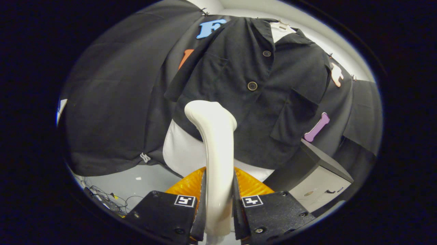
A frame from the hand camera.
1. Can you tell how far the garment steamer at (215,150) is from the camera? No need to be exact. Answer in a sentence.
It's roughly 0.13 metres from the lens.
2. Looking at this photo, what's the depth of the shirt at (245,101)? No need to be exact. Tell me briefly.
Roughly 0.25 metres.
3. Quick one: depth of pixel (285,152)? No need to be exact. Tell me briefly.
Looks like 0.25 metres.
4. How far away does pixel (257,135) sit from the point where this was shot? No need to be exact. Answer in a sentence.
That's 0.26 metres.
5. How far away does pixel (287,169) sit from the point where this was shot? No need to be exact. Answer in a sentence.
It's about 0.25 metres away.
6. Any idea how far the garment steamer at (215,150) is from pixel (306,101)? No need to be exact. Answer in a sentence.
It's about 0.26 metres.
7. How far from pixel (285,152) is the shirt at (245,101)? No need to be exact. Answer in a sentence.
They're about 0.18 metres apart.
